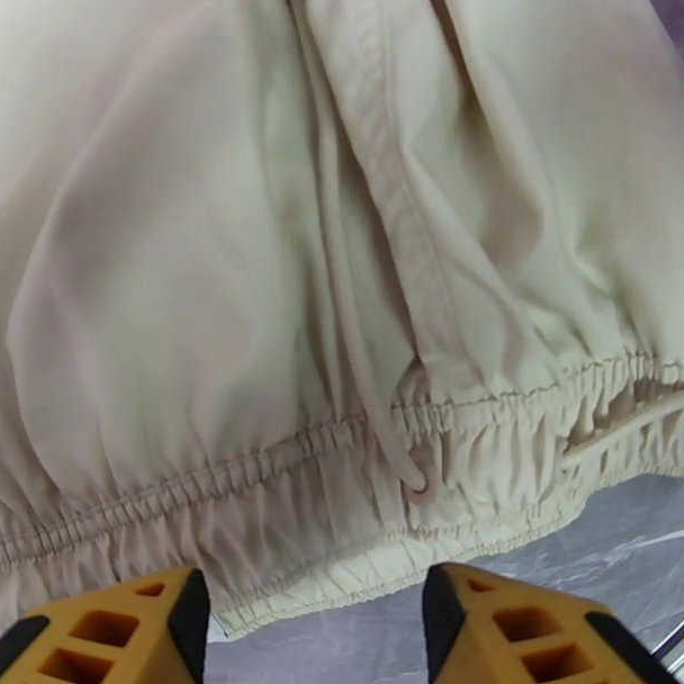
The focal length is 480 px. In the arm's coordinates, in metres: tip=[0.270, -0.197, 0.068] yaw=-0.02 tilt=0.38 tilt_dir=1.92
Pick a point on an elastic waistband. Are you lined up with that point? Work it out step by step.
Elastic waistband: at (251, 474)
Spot straight below the gripper: (343, 510)
Error right in the picture ≈ -0.025 m
Error up in the picture ≈ 0.011 m
Picture right, in the arm's axes = (cos(yaw), sin(yaw)) = (cos(-0.02), sin(-0.02)) = (1.000, -0.020)
Picture up, in the arm's axes = (-sin(yaw), cos(yaw)) = (0.020, 1.000)
Move = error right · picture right + error up · picture up = -0.025 · (1.000, -0.020) + 0.011 · (0.020, 1.000) = (-0.025, 0.011) m
Target = tip + move = (0.270, -0.197) + (-0.025, 0.011) = (0.245, -0.186) m
Distance to move = √((-0.025)² + 0.011²) = 0.027 m
Lined up (within 0.02 m)? 0.027 ≥ 0.02, so no
